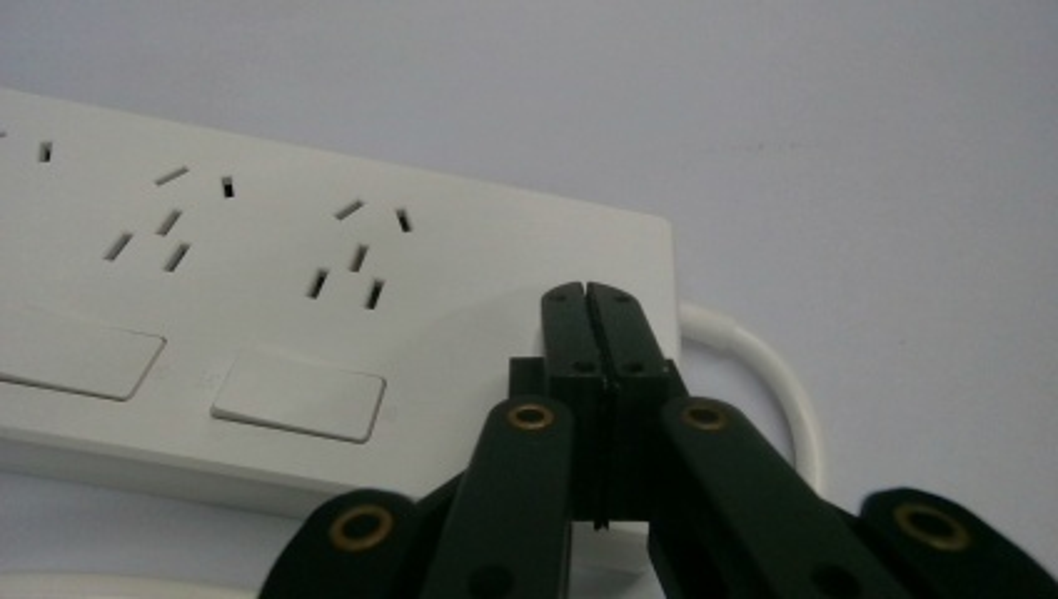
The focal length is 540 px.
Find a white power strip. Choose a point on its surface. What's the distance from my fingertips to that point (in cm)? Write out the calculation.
Where the fingertips would meet: pixel (575, 335), depth ≈ 11.4 cm
White power strip: pixel (270, 295), depth ≈ 11.6 cm
Ahead = object depth - fingertip depth = 11.6 - 11.4 = 0.2 cm
Right of the fingertips ≈ -6.5 cm
Down from the fingertips ≈ -0.8 cm
Straight-line distance = √(ahead² + right² + down²) = √(0.2² + (-6.5)² + (-0.8)²) = 6.6 cm
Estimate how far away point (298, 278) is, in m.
0.120
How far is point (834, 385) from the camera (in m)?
0.154
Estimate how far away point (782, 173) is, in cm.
20.8
